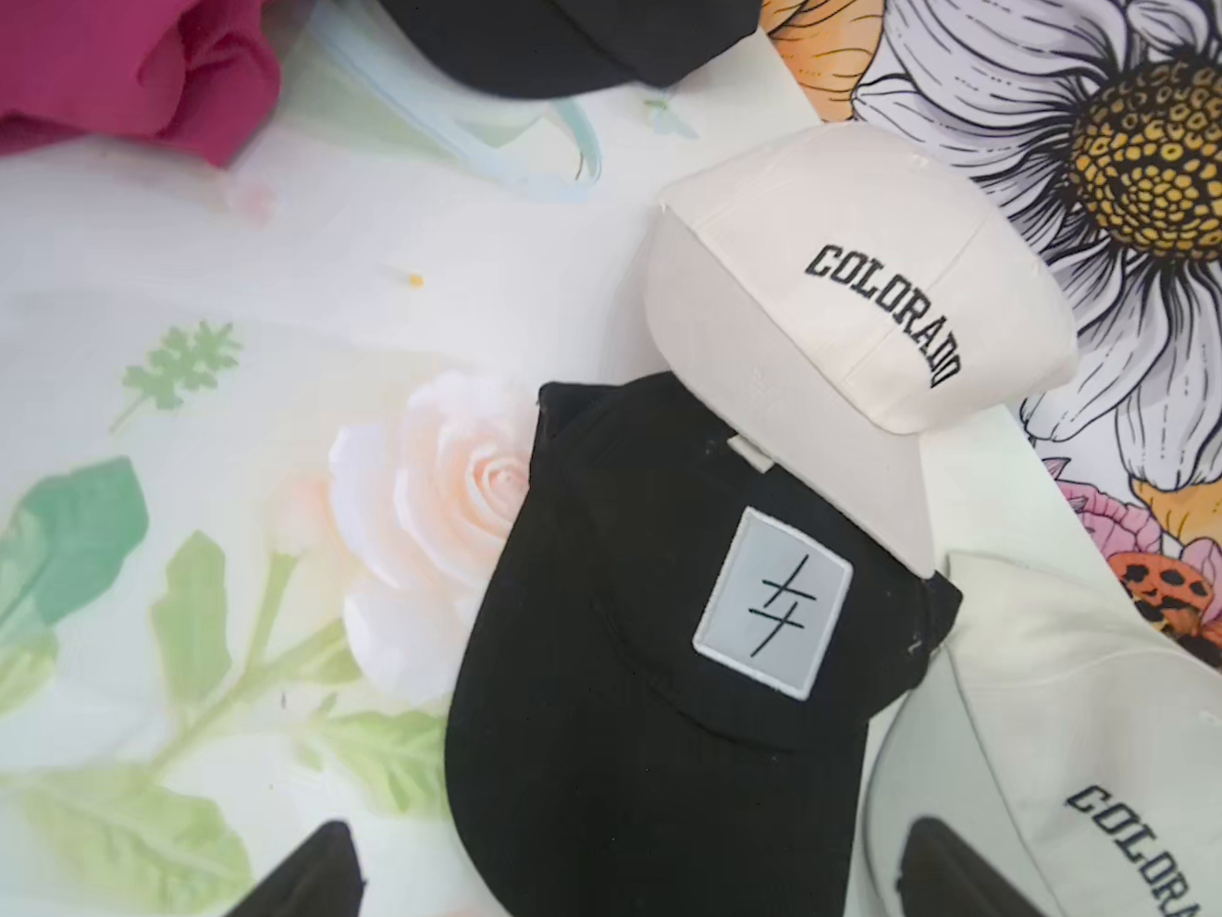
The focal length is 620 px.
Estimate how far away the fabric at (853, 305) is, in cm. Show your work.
Actual size ≈ 17.5 cm
Endpoints: (694, 178), (983, 409)
Apparent size = √((983 - 694)² + (409 - 178)²) = 370 px
Depth = focal length · actual size / apparent size = 620 · 17.5 / 370 = 29.3 cm
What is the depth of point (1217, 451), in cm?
34.9
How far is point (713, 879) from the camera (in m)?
0.197
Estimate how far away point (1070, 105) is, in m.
0.327
